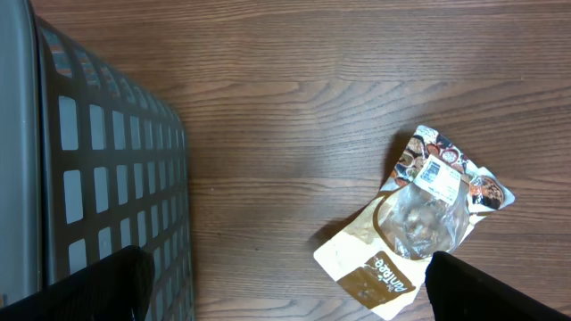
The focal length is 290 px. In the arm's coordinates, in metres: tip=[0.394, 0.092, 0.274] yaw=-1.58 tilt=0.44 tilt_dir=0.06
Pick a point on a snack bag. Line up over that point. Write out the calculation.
Snack bag: pixel (441, 193)
Going straight down, the gripper lands at: (292, 183)
Gap right in the image: about 0.167 m
Gap up in the image: about -0.004 m
Image right, in the arm's axes = (cos(yaw), sin(yaw)) = (cos(-1.58), sin(-1.58)) = (-0.009, -1.000)
Image up, in the arm's axes = (-sin(yaw), cos(yaw)) = (1.000, -0.009)
Move = gap right * image right + gap up * image up = 0.167 * (-0.009, -1.000) + (-0.004) * (1.000, -0.009) = (-0.006, -0.167) m
Target = tip + move = (0.394, 0.092) + (-0.006, -0.167) = (0.388, -0.075) m
Distance to move = sqrt((-0.006)^2 + (-0.167)^2) = 0.167 m
Lined up to begin with (within 0.02 m)? 0.167 >= 0.02, so no
